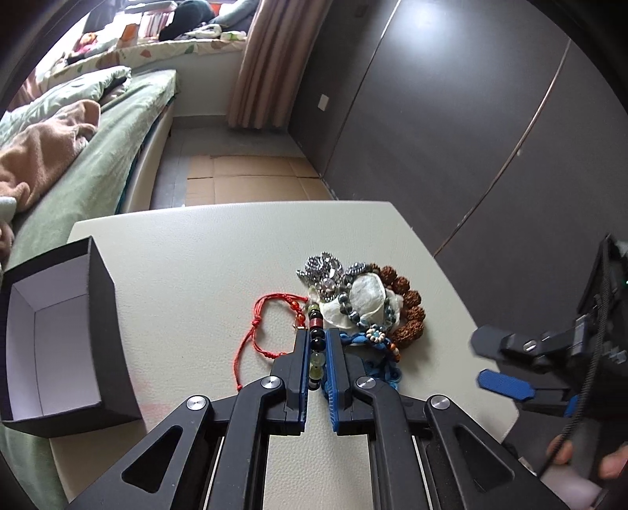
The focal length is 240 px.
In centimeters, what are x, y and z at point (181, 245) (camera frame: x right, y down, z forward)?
(-12.6, -2.6, 20.0)

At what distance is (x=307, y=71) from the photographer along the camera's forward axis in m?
1.157

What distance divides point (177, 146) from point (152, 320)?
4.457ft

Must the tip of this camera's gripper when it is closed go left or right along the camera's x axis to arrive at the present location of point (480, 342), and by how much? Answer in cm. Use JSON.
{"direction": "right", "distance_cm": 9.0}

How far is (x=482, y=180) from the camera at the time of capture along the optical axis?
0.482m

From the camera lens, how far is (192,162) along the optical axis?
1013 mm

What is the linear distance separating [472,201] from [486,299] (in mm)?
263

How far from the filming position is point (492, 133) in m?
0.414

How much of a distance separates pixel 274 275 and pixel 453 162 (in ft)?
2.045

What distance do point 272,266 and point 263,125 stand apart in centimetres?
152.1

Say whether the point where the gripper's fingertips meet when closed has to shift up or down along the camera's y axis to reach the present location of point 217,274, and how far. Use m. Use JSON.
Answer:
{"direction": "up", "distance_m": 0.033}

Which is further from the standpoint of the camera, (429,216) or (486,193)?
(429,216)

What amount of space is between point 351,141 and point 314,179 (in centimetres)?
31.7

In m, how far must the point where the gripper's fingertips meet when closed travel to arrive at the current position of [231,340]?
0.073

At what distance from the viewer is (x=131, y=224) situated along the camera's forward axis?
0.192 m

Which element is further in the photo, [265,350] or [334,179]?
[334,179]

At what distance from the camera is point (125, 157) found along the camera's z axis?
1.143 feet

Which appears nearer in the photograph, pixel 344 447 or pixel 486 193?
pixel 344 447

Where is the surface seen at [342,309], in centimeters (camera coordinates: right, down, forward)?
(2.1, 2.8, 18.5)

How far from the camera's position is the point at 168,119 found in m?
0.873

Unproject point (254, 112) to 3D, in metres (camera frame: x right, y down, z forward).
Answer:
(-0.386, -1.009, 1.247)

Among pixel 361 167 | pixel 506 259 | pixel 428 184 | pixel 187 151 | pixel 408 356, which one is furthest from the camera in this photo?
pixel 187 151

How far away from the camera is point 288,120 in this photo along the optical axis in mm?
1456

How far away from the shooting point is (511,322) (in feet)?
1.484

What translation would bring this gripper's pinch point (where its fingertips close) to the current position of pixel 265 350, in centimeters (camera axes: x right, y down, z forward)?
(-3.7, 2.2, 3.9)

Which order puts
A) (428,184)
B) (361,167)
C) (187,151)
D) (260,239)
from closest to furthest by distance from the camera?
(260,239) → (428,184) → (361,167) → (187,151)

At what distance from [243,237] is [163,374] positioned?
0.147 m
